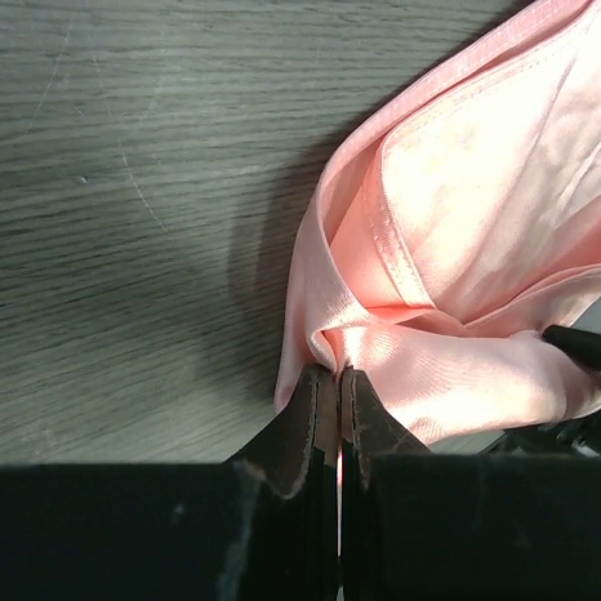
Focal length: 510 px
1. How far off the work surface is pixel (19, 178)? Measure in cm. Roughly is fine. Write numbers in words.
zero centimetres
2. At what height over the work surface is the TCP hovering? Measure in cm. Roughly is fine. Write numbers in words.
two centimetres
